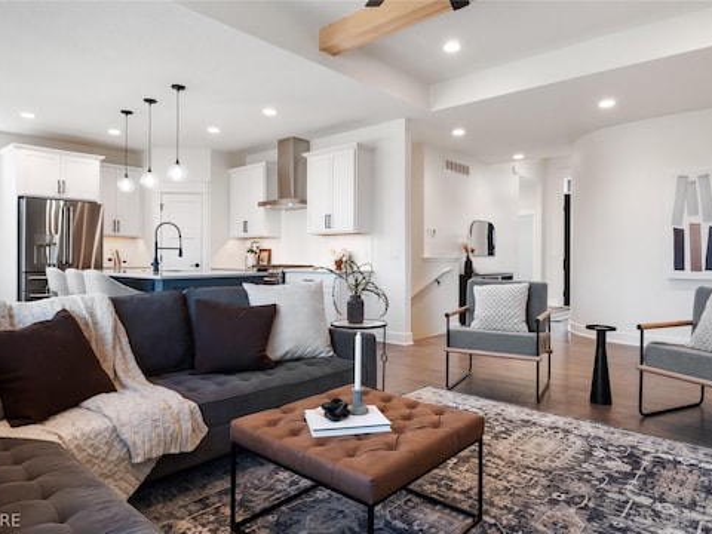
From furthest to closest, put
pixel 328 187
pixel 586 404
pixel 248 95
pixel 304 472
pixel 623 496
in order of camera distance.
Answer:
1. pixel 328 187
2. pixel 248 95
3. pixel 586 404
4. pixel 623 496
5. pixel 304 472

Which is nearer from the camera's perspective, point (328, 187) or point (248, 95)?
point (248, 95)

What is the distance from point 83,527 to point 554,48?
189 inches

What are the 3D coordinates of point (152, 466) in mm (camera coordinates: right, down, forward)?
(-836, 819, 1977)

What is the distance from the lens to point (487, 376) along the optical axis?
4.22 m

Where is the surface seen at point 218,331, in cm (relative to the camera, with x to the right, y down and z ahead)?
(-77, 36, 268)

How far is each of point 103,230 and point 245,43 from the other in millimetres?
4463

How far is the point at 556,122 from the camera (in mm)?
5709

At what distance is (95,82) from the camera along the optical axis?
183 inches

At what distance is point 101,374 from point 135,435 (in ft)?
1.34

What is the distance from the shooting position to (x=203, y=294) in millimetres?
2890

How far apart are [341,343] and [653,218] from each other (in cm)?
451

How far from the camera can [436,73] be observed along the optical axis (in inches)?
197

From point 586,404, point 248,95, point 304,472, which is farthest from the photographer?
point 248,95

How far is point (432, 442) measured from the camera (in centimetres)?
166

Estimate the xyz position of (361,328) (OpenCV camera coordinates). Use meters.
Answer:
(0.04, 0.41, 3.16)

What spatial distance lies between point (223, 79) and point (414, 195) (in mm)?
3037

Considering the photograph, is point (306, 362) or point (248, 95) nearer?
point (306, 362)

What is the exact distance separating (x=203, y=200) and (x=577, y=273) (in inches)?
223

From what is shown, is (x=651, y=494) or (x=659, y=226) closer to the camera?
(x=651, y=494)

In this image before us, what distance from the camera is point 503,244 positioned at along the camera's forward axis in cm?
847

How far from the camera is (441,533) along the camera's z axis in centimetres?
183

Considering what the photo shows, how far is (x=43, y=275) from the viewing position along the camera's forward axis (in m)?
6.24
